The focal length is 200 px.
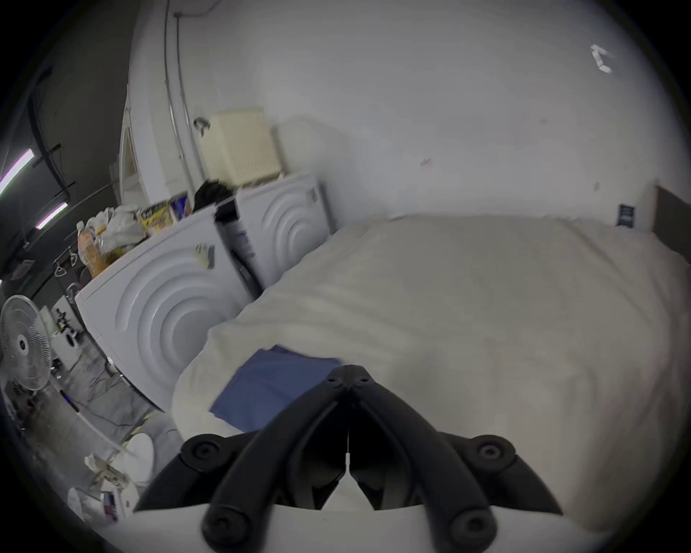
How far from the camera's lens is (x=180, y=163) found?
1.013 meters

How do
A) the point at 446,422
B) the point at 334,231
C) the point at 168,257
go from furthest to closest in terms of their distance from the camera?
1. the point at 334,231
2. the point at 168,257
3. the point at 446,422

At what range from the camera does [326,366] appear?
1.095 feet

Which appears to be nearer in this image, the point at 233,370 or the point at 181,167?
the point at 233,370

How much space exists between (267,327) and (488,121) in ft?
3.932

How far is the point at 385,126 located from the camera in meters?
0.852

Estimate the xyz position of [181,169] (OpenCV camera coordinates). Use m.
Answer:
(-1.192, -0.784, 1.033)

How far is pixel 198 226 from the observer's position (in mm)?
532

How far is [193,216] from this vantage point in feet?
1.679

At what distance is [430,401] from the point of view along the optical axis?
24.1cm

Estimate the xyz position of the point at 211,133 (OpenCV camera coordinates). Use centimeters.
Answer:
(-69.8, -74.2, 73.7)

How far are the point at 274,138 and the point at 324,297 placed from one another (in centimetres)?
125.4

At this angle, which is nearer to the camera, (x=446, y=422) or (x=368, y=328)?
(x=446, y=422)

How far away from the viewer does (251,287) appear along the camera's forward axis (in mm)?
800

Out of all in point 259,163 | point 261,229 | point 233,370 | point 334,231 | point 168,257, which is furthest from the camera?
point 334,231

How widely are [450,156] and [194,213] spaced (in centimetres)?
108.8

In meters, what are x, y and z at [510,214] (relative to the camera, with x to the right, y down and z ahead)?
(0.820, -0.312, 0.774)

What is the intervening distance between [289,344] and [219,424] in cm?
22.3

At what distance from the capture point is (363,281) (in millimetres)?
552

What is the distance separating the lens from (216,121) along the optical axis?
2.249ft

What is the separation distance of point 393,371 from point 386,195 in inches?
38.69

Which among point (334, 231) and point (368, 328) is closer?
point (368, 328)

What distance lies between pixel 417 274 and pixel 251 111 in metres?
1.219
